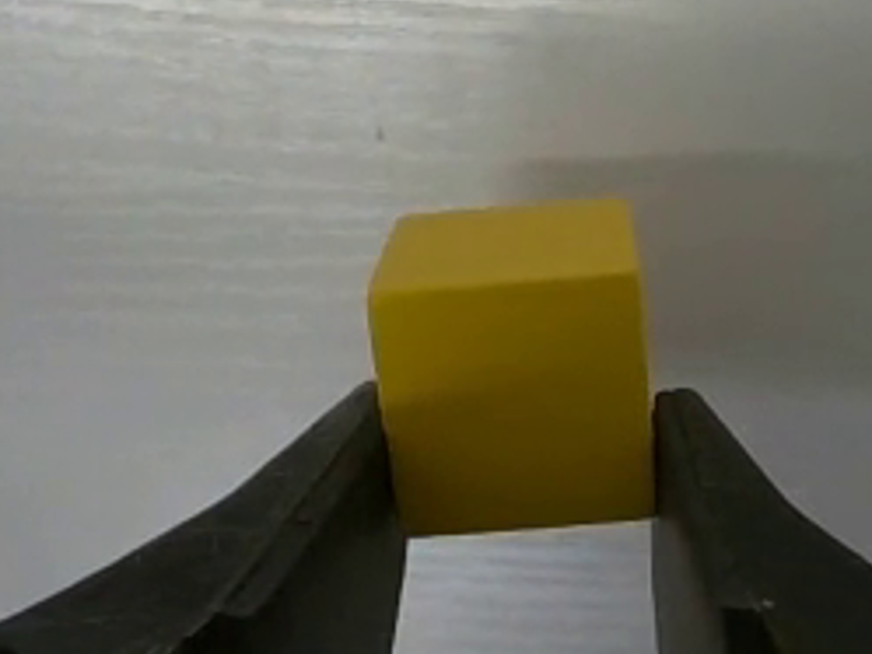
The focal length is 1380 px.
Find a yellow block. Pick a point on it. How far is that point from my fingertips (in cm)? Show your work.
Where the fingertips would meet: at (526, 422), depth ≈ 14.9 cm
Yellow block: at (509, 333), depth ≈ 12.4 cm
Ahead = object depth - fingertip depth = 12.4 - 14.9 = -2.5 cm
Right of the fingertips ≈ -0.1 cm
Down from the fingertips ≈ -1.1 cm
Distance = sqrt(ahead^2 + right^2 + down^2) = sqrt((-2.5)^2 + (-0.1)^2 + (-1.1)^2) = 2.7 cm
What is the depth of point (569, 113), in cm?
16.9
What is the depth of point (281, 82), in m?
0.172
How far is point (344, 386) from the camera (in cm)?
18.1
